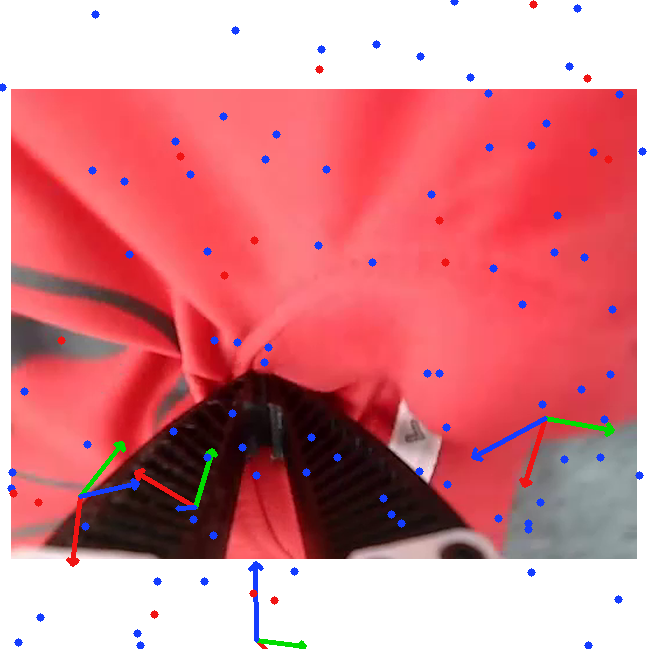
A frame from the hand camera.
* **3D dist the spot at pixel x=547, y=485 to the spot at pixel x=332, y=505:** 6.6cm
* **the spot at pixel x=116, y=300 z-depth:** 11.5cm
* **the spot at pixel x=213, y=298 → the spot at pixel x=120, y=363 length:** 3.2cm
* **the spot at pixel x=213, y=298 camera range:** 11.0cm
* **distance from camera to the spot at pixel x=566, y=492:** 12.8cm
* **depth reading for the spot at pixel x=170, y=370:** 12.6cm
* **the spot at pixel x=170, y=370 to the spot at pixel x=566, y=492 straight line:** 9.8cm
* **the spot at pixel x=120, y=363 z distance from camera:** 12.4cm
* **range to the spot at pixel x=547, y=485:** 12.8cm
